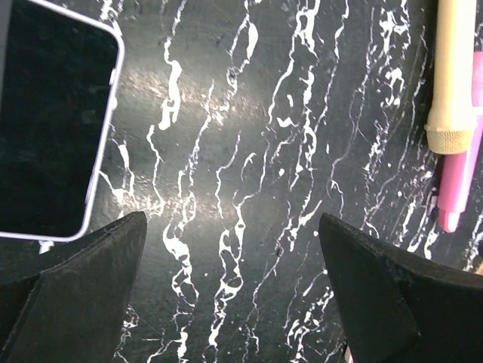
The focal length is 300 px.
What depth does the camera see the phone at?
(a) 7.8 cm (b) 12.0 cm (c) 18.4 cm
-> (c) 18.4 cm
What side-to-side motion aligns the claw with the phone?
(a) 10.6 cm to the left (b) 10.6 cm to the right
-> (a) 10.6 cm to the left
